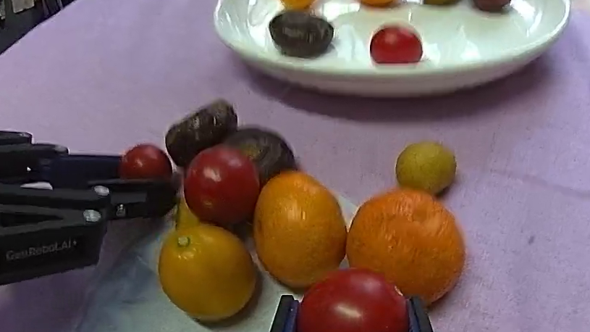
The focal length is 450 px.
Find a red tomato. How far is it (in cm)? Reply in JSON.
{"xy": [352, 316], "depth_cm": 10.5}
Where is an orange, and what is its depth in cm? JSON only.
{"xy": [405, 234], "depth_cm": 15.3}
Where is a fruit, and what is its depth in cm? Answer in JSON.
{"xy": [207, 273], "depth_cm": 14.9}
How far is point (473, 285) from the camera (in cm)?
17.1
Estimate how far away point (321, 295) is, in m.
0.109
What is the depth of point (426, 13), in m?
0.316
